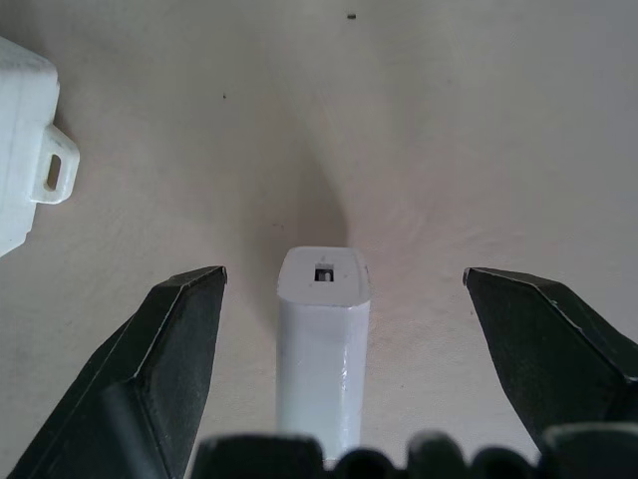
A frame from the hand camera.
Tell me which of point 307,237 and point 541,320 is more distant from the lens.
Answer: point 307,237
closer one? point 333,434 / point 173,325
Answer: point 173,325
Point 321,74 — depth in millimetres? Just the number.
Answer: 109
